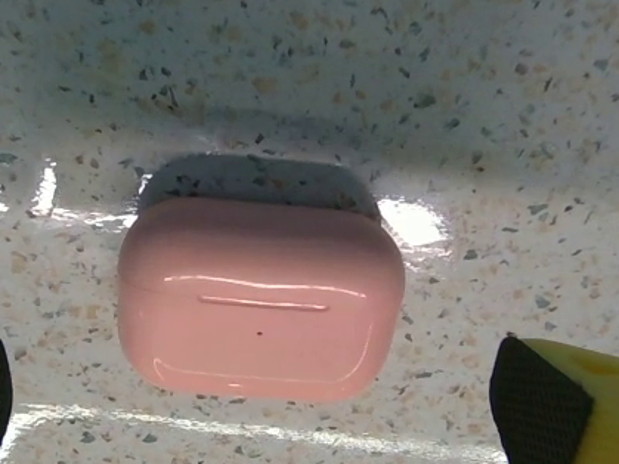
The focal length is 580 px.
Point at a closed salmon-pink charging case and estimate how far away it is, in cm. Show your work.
Pixel: (262, 297)
Edge pixels: (120, 289), (396, 312)
Size in the image = sqrt((396 - 120)**2 + (312 - 289)**2) = 277 px
Actual size ~ 5.7 cm
Depth = focal length * actual size / size in the image = 580 * 5.7 / 277 = 11.9 cm
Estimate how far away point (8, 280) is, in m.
0.136
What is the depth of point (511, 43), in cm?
11.6
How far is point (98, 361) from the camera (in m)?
0.144
